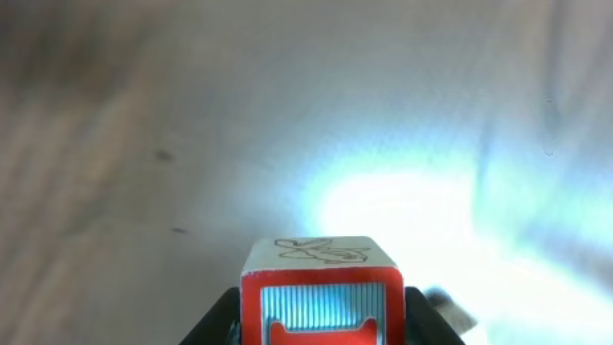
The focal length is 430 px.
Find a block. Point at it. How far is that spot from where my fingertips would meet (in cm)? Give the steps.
Where the fingertips would meet: pixel (316, 310), depth ≈ 9.5 cm
Block: pixel (321, 283), depth ≈ 7.6 cm
Forward = object depth - fingertip depth = 7.6 - 9.5 = -1.9 cm
Right of the fingertips ≈ 0.1 cm
Down from the fingertips ≈ -1.2 cm
Total distance = sqrt(forward^2 + right^2 + down^2) = sqrt((-1.9)^2 + 0.1^2 + (-1.2)^2) = 2.2 cm
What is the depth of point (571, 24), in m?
0.250
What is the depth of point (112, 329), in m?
0.212
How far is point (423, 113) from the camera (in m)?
0.235
